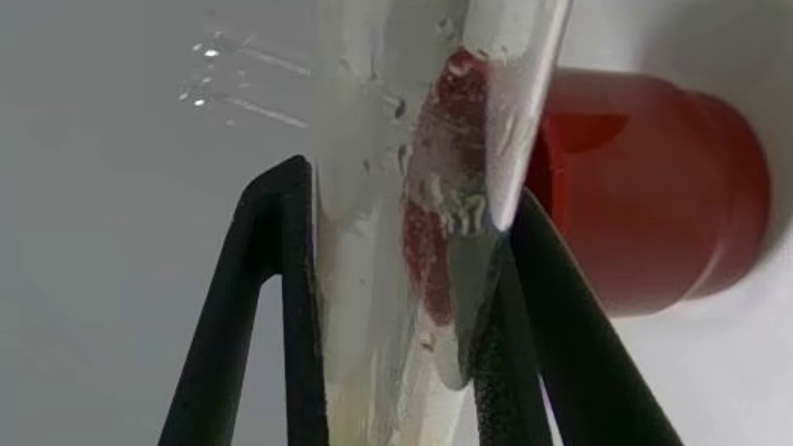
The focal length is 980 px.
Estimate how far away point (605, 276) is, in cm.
27.5
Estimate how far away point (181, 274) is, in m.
0.430
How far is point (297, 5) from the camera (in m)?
0.409
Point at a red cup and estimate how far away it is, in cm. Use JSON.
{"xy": [649, 181], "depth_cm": 27.4}
